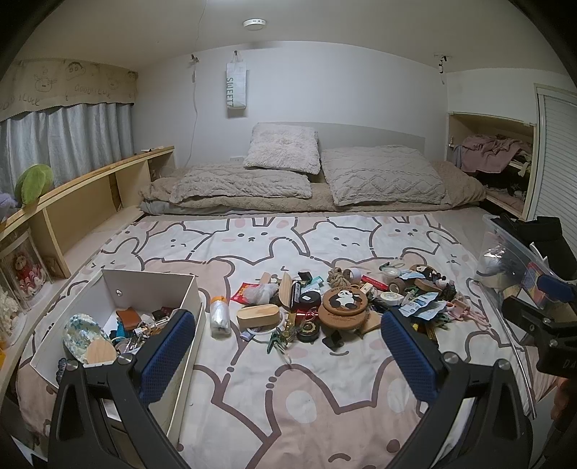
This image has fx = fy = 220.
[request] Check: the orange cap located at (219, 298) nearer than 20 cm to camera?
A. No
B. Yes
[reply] A
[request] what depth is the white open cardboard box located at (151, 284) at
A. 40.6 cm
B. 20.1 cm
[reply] A
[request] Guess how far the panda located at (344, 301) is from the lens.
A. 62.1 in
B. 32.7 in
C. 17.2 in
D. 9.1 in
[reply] C
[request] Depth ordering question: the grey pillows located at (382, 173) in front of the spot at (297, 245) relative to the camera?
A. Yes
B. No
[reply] B
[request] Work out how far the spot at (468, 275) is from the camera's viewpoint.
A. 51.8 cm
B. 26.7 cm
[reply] A
